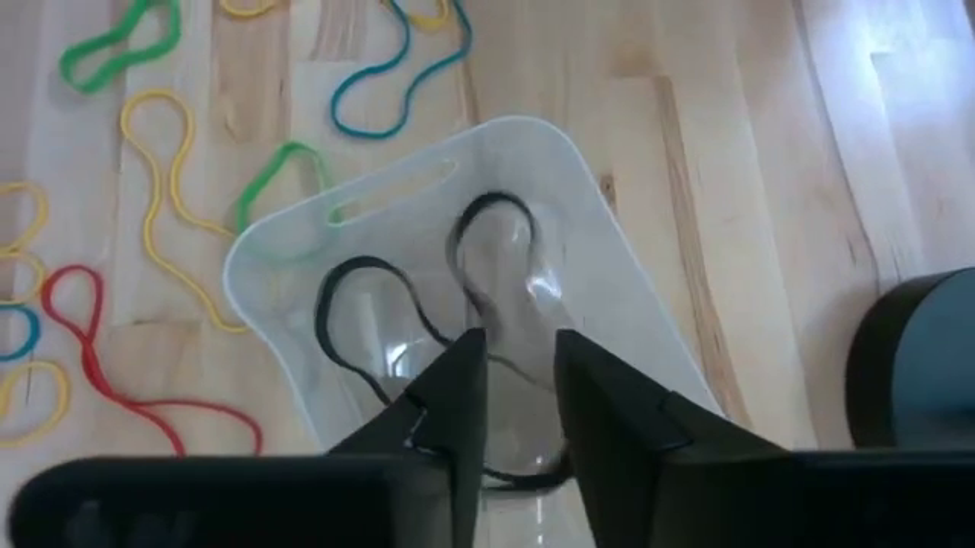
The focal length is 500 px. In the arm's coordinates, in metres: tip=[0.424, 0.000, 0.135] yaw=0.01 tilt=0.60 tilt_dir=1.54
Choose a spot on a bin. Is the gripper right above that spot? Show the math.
Bin: at (456, 198)
Spot straight below the gripper: (499, 375)
Offset right in the picture ≈ -0.022 m
Offset up in the picture ≈ 0.093 m
Picture right, in the arm's axes = (cos(yaw), sin(yaw)) = (cos(0.01), sin(0.01)) = (1.000, 0.010)
Picture up, in the arm's axes = (-sin(yaw), cos(yaw)) = (-0.010, 1.000)
Move = offset right × picture right + offset up × picture up = -0.022 × (1.000, 0.010) + 0.093 × (-0.010, 1.000) = (-0.023, 0.093) m
Goal = tip + move = (0.424, 0.000) + (-0.023, 0.093) = (0.401, 0.093) m
Distance to move = √((-0.023)² + 0.093²) = 0.096 m
Lined up (within 0.02 m)? 0.096 ≥ 0.02, so no
